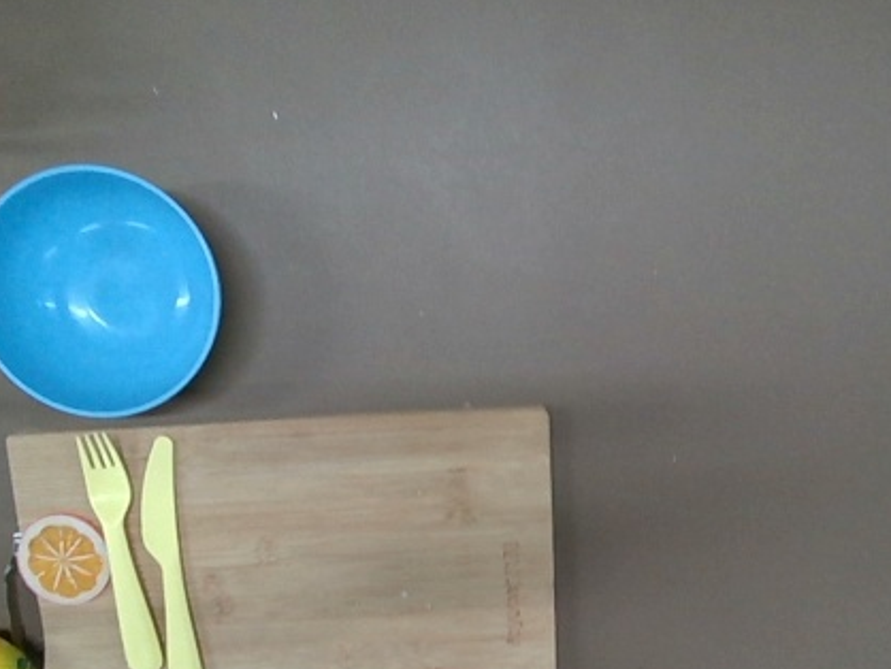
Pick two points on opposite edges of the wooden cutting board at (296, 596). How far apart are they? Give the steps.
True size ≈ 32.3 cm
Opposite edges: (41, 609), (552, 583)
Size in the image = sqrt((552 - 41)^2 + (609 - 583)^2) = 512 px
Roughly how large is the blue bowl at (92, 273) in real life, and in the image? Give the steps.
True size ≈ 13.3 cm
Opposite edges: (1, 199), (186, 384)
Size in the image = sqrt((186 - 1)^2 + (384 - 199)^2) = 262 px
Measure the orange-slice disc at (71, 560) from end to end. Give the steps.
True size ≈ 5.5 cm
Opposite edges: (18, 560), (107, 560)
Size in the image = 107 - 18 = 89 px
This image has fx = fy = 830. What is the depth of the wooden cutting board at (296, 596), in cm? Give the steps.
Depth = focal length * true size / size in the image = 830 * 32.3 / 512 = 52.4 cm
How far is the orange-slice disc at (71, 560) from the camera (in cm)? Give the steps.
Depth = focal length * true size / size in the image = 830 * 5.5 / 89 = 51.3 cm
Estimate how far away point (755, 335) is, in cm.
51.4
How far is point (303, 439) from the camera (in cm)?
50.3
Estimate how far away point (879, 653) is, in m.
0.557
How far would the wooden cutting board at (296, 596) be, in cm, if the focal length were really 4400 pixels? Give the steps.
Depth = focal length * true size / size in the image = 4400 * 32.3 / 512 = 277.6 cm
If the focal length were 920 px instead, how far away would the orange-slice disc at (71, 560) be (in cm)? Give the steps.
Depth = focal length * true size / size in the image = 920 * 5.5 / 89 = 56.9 cm
